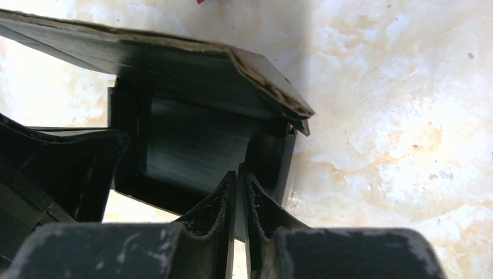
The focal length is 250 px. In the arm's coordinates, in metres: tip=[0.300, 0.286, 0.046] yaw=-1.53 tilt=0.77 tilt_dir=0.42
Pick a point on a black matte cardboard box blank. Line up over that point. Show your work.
Black matte cardboard box blank: pixel (207, 107)
Where the gripper would land: (255, 163)
Gap right in the picture ≈ -0.034 m
Gap up in the picture ≈ 0.038 m
Picture right, in the arm's axes = (cos(yaw), sin(yaw)) = (cos(-1.53), sin(-1.53)) = (0.041, -0.999)
Picture up, in the arm's axes = (-sin(yaw), cos(yaw)) = (0.999, 0.041)
Move = gap right · picture right + gap up · picture up = -0.034 · (0.041, -0.999) + 0.038 · (0.999, 0.041) = (0.037, 0.036) m
Goal = tip + move = (0.300, 0.286) + (0.037, 0.036) = (0.337, 0.322) m
Distance to move = √(0.037² + 0.036²) = 0.052 m
Lined up before the move (within 0.02 m)? 0.052 ≥ 0.02, so no
